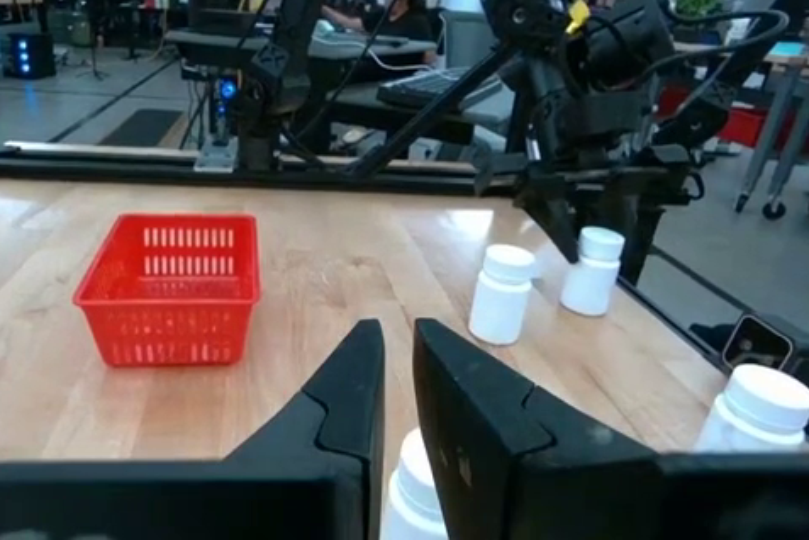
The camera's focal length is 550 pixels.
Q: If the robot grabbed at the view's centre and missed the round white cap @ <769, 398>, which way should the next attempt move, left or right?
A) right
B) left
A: A
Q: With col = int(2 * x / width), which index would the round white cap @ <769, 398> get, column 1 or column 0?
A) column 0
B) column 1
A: B
